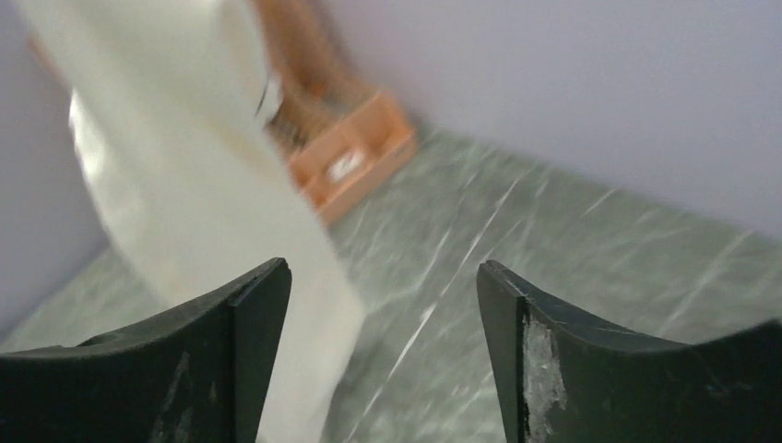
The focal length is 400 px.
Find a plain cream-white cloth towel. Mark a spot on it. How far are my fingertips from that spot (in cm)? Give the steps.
Where the fingertips would meet: at (382, 270), depth ≈ 14.9 cm
Plain cream-white cloth towel: at (205, 212), depth ≈ 26.0 cm
Forward = object depth - fingertip depth = 26.0 - 14.9 = 11.1 cm
Right of the fingertips ≈ -12.0 cm
Down from the fingertips ≈ -2.3 cm
Total distance = √(forward² + right² + down²) = √(11.1² + (-12.0)² + (-2.3)²) = 16.5 cm
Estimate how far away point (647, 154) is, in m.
0.485
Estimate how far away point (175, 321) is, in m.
0.087
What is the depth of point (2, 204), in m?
0.535
